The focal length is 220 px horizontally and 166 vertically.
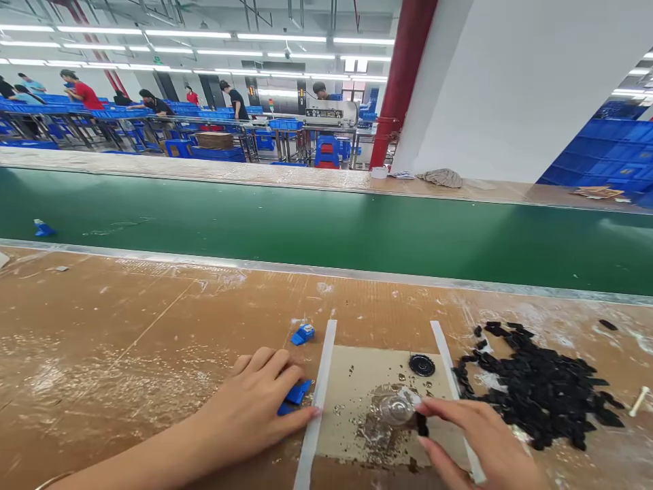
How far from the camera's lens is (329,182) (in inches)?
40.56

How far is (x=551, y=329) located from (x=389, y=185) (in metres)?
0.91

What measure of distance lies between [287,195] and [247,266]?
27.33 inches

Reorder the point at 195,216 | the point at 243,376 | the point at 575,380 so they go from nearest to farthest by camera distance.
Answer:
the point at 243,376, the point at 575,380, the point at 195,216

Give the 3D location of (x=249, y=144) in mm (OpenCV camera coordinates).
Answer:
(-1261, -2174, 3691)

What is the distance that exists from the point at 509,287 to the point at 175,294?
692 mm

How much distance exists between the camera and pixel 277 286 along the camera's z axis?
0.44 m

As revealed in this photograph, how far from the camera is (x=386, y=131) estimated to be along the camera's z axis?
5.359 ft

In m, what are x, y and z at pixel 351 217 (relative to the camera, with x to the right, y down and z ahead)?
(0.198, -0.270, 1.664)

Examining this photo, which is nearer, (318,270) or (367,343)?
(367,343)

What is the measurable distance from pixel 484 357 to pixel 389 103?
1956mm

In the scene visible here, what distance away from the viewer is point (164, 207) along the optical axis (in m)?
0.81

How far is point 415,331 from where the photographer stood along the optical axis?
1.156 ft

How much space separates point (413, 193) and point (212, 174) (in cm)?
98.1

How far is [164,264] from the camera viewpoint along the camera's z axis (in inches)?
19.68

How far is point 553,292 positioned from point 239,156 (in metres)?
4.04

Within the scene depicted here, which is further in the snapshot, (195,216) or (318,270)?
(195,216)

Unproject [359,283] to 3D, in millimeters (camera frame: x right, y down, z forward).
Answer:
(70, 107, 448)

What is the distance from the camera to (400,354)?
31.8 cm

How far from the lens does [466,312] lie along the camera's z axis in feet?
1.27

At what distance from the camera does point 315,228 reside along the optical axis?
4.373ft

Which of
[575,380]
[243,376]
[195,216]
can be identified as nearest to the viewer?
[243,376]

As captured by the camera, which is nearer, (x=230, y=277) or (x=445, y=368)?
(x=445, y=368)
